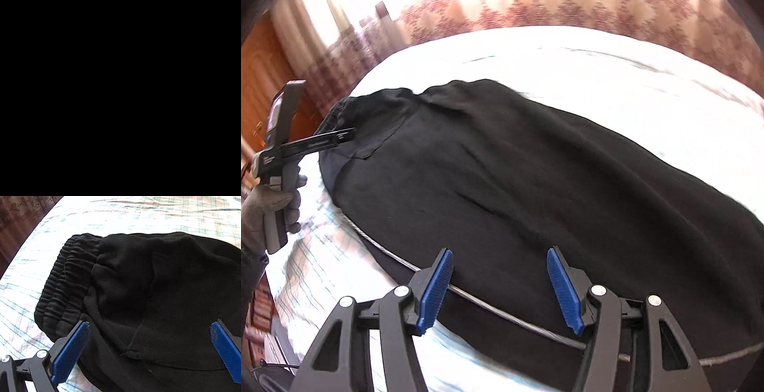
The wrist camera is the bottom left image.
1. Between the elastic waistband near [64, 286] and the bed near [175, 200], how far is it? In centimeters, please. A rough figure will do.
29 cm.
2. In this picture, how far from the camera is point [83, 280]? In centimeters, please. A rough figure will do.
15 cm.
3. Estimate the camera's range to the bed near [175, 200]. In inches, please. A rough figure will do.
11 in.
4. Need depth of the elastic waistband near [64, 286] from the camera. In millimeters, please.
143 mm.
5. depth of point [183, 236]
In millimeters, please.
142 mm.
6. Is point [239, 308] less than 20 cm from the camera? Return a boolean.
True
